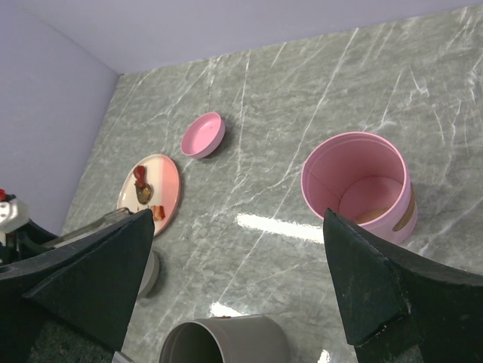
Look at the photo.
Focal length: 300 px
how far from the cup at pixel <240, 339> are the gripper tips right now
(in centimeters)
approx. 26.9 cm
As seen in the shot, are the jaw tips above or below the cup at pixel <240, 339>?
above
